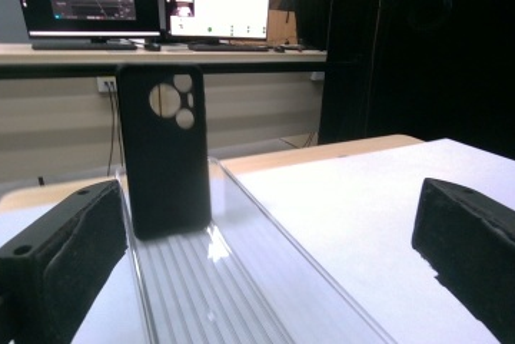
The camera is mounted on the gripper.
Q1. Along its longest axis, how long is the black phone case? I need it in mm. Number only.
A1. 161

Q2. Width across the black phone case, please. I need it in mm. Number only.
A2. 75

